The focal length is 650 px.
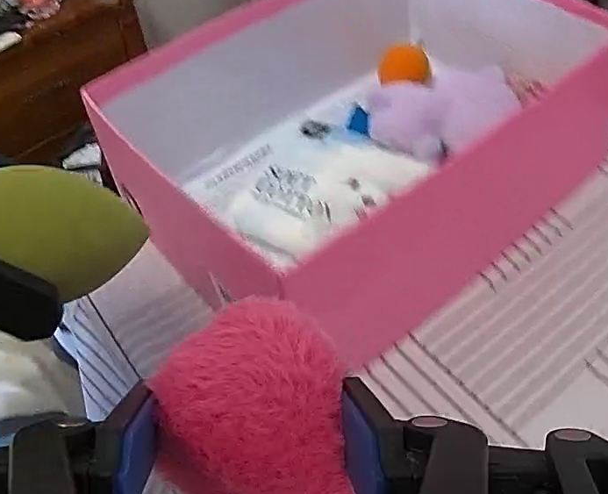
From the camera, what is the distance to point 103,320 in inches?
15.43

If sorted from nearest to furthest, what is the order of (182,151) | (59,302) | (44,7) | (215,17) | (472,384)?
(59,302) → (472,384) → (182,151) → (44,7) → (215,17)

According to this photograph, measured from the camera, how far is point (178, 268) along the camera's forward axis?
397 mm

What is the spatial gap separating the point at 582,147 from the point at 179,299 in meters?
0.273

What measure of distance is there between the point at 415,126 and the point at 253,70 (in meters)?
0.125

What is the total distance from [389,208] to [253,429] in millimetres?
163

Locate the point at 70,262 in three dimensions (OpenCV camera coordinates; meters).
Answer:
(-0.059, 0.004, 0.159)

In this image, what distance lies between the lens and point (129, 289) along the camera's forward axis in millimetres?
407

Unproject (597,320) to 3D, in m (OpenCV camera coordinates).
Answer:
(0.169, 0.041, 0.347)

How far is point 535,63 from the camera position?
17.08 inches

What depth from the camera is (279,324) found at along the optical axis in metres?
0.144

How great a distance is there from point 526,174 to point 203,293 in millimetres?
199

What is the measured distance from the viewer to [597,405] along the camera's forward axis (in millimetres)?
312

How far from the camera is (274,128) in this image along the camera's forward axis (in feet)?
1.607

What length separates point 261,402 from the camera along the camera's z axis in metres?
0.132

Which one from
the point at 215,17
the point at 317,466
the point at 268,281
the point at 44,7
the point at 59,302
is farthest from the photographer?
the point at 215,17

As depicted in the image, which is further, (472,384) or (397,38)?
(397,38)

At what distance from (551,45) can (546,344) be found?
208mm

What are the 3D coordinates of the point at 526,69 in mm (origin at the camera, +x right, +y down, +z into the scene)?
(163, -127, 443)

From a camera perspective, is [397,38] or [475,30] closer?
[475,30]

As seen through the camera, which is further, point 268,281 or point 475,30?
point 475,30

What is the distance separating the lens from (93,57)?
1.154 meters

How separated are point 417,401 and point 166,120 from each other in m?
0.240
